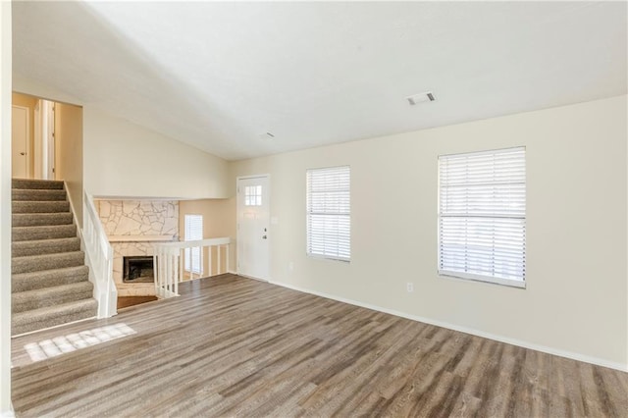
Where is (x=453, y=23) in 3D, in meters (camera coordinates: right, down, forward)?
(0.98, -1.31, 2.07)

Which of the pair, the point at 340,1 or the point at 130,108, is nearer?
the point at 340,1

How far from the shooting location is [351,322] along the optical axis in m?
3.77

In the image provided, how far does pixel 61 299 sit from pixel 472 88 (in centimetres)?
536

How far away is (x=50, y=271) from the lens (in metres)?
3.94

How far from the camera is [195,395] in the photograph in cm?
227

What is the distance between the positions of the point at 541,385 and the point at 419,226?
192 cm

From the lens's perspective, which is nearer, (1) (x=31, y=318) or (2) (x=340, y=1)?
(2) (x=340, y=1)

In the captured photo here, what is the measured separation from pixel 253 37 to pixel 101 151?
3494 millimetres

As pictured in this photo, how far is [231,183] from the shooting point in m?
6.38

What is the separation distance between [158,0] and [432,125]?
3032 millimetres

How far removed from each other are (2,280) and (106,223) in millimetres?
6174

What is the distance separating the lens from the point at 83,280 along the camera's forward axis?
163 inches

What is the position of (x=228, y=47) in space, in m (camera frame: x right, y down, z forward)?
(-0.76, -1.42, 2.59)

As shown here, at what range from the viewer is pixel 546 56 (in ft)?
7.55

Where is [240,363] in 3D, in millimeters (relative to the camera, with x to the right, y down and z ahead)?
(-683, 1445, 2746)

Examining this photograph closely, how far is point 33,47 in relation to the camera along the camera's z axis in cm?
303

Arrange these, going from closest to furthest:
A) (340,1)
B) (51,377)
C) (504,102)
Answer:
(340,1)
(51,377)
(504,102)

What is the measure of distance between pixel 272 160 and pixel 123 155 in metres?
2.43

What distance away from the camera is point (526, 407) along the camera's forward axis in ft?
7.18

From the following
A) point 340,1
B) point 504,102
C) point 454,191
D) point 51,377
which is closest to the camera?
point 340,1

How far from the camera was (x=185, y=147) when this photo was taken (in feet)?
18.3

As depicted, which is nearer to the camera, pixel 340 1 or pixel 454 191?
pixel 340 1
